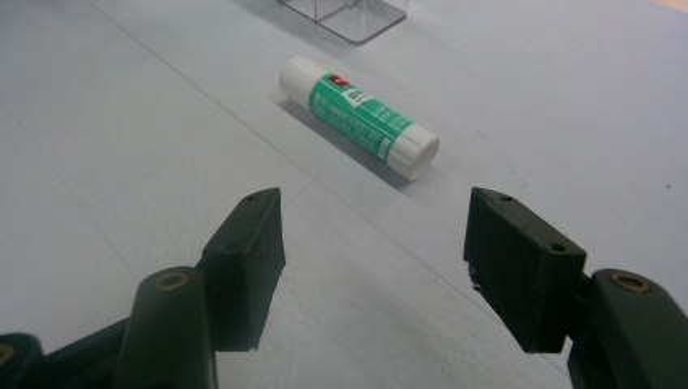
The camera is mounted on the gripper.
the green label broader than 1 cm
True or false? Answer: true
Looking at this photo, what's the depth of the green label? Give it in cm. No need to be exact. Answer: 18 cm
